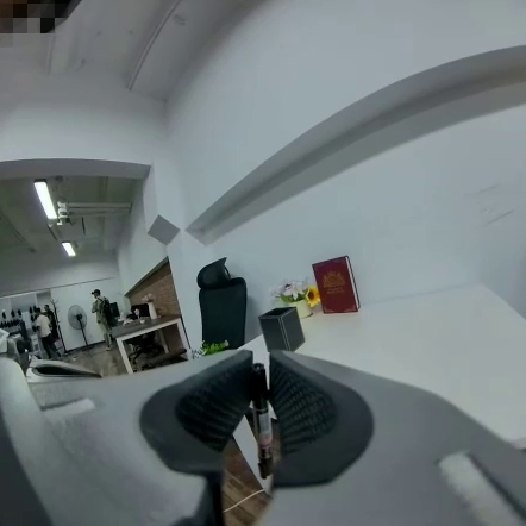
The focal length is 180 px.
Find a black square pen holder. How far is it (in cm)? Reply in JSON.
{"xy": [281, 329], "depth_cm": 47.2}
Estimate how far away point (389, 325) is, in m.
0.436
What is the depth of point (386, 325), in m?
0.446
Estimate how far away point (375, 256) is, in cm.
65.2
